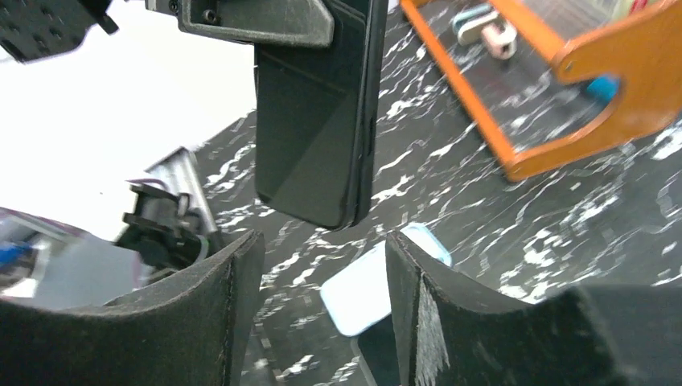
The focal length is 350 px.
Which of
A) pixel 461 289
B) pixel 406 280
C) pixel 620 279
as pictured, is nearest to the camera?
pixel 461 289

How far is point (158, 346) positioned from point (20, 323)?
0.086 ft

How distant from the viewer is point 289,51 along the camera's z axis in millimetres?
174

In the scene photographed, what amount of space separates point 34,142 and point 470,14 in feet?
2.564

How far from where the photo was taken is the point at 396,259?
0.387 ft

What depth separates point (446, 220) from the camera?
0.438 metres

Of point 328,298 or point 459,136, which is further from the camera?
point 459,136

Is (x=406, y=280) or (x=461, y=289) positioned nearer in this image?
(x=461, y=289)

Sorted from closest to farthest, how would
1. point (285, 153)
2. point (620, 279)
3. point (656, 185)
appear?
point (285, 153) < point (620, 279) < point (656, 185)

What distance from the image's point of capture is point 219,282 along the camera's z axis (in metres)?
0.092

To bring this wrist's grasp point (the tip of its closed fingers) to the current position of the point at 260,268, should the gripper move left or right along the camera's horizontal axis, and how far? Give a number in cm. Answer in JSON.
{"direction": "left", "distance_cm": 2.5}

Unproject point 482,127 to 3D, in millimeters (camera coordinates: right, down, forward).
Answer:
(189, -93, 465)

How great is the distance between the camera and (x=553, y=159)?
41.0 centimetres

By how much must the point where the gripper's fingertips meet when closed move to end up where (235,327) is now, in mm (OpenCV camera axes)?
(-25, 22, -43)

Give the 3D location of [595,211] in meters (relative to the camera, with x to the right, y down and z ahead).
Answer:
(0.280, 0.017, 0.380)

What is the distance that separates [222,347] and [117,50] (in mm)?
662

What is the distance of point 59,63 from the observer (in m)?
0.553

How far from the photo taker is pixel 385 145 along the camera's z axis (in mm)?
544

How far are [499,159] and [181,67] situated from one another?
1.883 ft

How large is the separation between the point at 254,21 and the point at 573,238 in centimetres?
38.0

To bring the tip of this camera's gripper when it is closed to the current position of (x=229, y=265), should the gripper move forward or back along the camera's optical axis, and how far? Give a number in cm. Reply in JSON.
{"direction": "back", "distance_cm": 4.8}

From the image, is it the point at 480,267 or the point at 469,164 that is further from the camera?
the point at 469,164

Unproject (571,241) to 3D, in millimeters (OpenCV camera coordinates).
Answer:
(248, 49, 373)

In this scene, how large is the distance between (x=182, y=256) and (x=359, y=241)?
25.8 cm

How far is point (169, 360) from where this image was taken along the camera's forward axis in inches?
2.57

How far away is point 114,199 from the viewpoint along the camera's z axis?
0.429m

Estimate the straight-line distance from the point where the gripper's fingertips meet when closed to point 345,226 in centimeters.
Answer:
4.0
